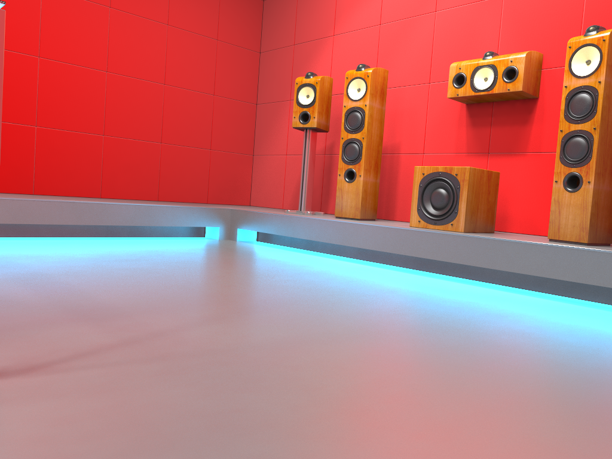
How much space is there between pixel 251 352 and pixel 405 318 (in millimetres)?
695

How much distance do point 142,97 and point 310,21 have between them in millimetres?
1600

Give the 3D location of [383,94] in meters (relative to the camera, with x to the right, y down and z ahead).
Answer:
(0.53, -0.93, 3.63)

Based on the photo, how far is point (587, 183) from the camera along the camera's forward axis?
2500 mm

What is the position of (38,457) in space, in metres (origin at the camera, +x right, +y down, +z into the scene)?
(-0.37, 0.31, 0.73)

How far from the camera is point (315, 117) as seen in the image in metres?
3.87

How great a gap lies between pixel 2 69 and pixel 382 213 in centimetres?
332

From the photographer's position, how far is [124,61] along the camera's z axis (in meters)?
4.28

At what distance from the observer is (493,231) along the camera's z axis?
312 centimetres

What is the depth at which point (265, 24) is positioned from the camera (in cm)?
513

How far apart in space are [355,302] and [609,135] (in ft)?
5.03

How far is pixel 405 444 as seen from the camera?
85 centimetres

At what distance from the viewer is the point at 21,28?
148 inches

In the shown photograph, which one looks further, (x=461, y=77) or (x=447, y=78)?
(x=447, y=78)

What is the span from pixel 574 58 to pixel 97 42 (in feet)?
11.0

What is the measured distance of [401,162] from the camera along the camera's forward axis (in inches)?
155

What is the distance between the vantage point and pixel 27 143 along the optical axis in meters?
3.85

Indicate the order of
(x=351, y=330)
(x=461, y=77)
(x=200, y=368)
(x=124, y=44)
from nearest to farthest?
(x=200, y=368), (x=351, y=330), (x=461, y=77), (x=124, y=44)

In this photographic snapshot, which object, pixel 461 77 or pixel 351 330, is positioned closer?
pixel 351 330

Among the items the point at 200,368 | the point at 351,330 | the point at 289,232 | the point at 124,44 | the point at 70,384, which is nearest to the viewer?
the point at 70,384

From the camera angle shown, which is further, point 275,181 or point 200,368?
point 275,181

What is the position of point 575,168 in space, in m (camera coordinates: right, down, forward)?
(1.30, -0.30, 2.55)

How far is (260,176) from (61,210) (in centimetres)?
220
